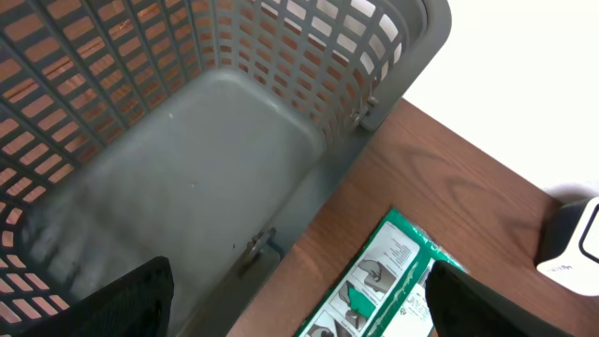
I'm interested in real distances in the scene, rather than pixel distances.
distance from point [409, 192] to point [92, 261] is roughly 45 cm
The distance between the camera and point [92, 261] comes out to 37 cm.
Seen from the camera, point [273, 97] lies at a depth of 48 cm.
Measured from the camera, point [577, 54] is 37 cm away.
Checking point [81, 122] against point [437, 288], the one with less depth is point [437, 288].
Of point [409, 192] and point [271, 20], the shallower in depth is point [271, 20].
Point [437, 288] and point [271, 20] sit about 35 cm from each other.
